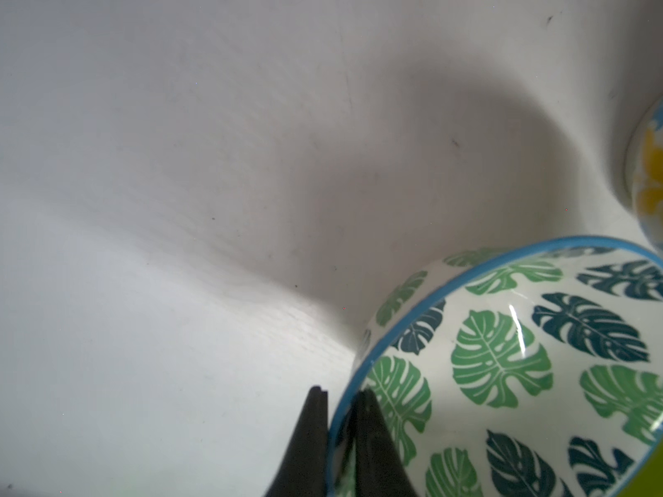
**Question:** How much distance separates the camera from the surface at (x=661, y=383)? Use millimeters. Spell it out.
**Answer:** One hundred millimetres.

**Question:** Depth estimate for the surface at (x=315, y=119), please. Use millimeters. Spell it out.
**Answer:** Ninety-six millimetres.

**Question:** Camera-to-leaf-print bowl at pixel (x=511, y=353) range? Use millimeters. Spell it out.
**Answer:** One hundred thirty-two millimetres.

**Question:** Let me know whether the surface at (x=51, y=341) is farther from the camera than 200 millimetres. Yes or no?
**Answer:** No.

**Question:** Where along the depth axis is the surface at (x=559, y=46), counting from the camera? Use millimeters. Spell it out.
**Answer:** Ninety-six millimetres.

